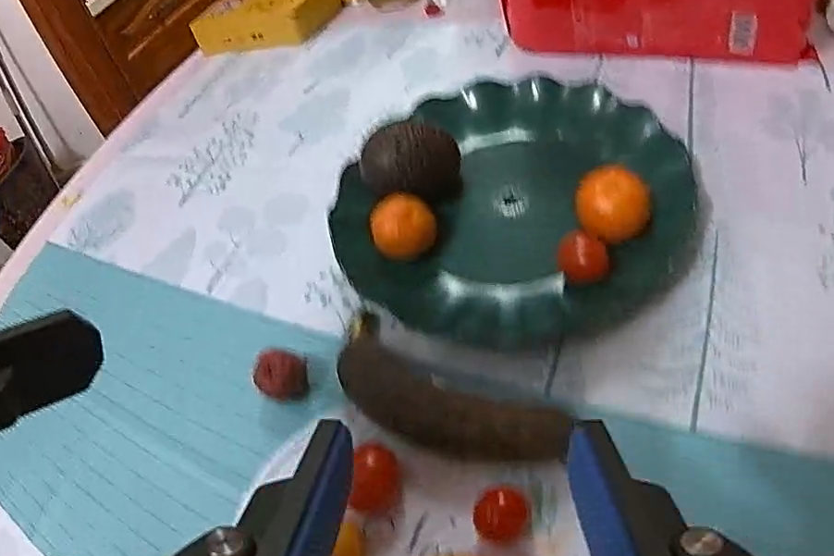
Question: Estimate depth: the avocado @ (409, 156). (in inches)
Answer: 13.8 inches.

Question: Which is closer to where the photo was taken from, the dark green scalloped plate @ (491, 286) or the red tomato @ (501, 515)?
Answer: The red tomato.

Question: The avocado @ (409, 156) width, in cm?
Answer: 6.6 centimeters.

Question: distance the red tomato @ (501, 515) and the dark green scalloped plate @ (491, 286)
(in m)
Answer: 0.142 meters.

